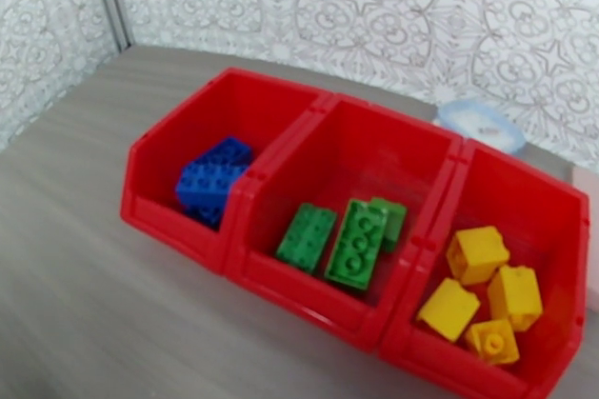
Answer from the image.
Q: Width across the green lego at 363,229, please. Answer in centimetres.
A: 3.2cm wide.
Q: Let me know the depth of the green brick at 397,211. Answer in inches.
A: It's about 12.8in away.
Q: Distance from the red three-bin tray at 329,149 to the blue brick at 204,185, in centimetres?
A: Around 11.3cm.
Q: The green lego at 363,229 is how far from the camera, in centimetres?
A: It's about 29.8cm away.
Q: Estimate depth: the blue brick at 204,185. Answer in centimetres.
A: It's 31.7cm away.
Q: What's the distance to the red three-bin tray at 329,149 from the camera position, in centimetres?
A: Its depth is about 34.2cm.
